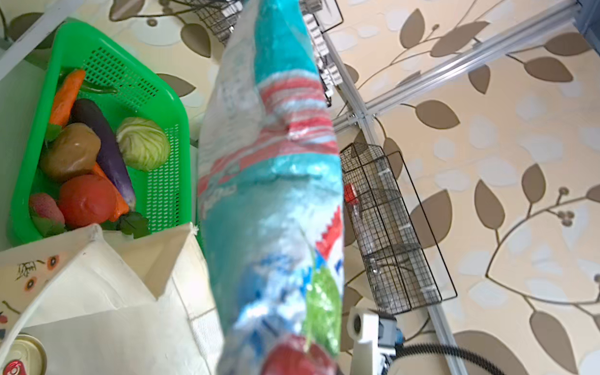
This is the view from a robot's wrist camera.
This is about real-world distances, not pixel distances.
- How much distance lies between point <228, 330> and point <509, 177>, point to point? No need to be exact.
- 86 centimetres.
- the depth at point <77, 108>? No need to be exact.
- 50 centimetres.
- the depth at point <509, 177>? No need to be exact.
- 77 centimetres.
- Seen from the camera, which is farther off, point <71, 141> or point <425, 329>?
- Point <425, 329>.
